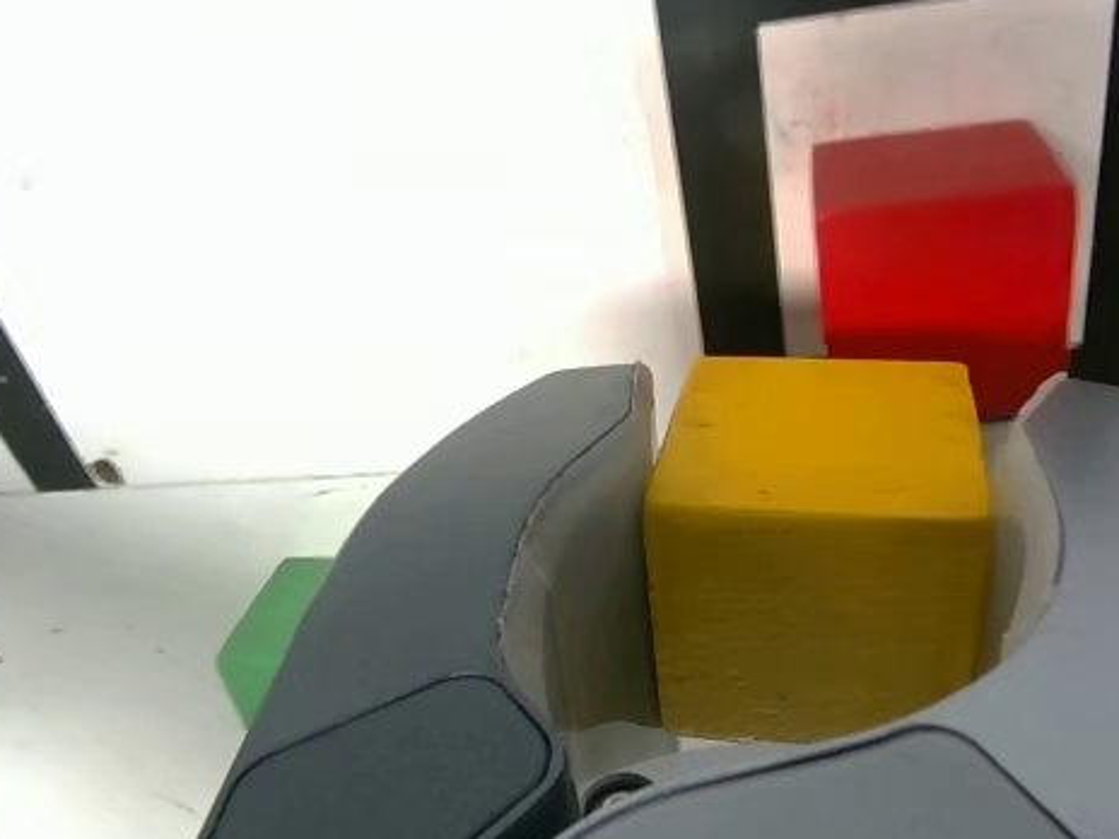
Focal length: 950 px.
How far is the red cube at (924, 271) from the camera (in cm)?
14.5
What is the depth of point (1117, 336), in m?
0.194
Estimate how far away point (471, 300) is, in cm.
20.8
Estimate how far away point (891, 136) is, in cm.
17.8
